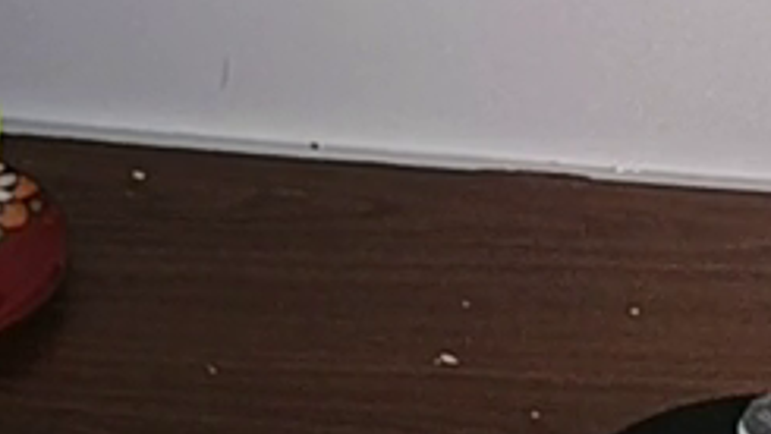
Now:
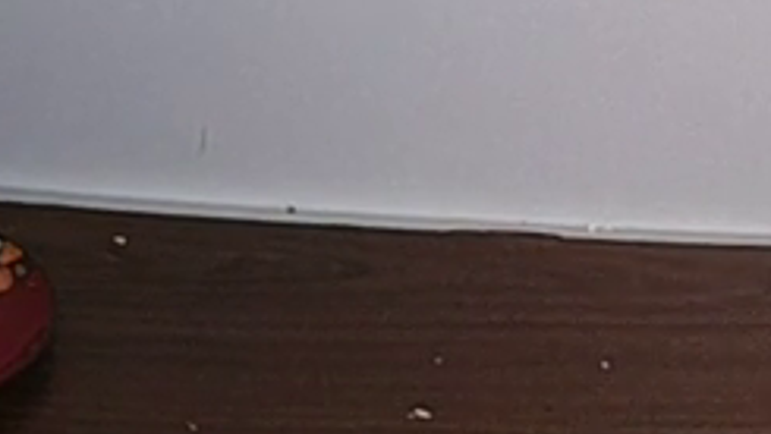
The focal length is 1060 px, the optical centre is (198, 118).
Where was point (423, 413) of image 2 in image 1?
[449, 359]
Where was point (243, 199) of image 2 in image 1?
[266, 134]
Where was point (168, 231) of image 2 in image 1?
[188, 166]
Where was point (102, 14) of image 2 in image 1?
out of view
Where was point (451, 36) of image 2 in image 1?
out of view
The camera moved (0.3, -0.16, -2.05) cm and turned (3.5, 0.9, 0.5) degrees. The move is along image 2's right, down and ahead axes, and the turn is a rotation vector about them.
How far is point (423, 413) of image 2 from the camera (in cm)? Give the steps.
In image 1: (449, 359)
Lens distortion: too large to triangulate
Depth by eye ≈ 54.8 cm
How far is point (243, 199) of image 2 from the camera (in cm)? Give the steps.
In image 1: (266, 134)
Lens distortion: small
Without the rotation = (266, 134) rotated by (-3.5, -0.9, -0.5) degrees = (250, 198)
Parallax in x = 250 − 243 = 7 px, too small to triangulate
Depth by eye ≈ 70.5 cm
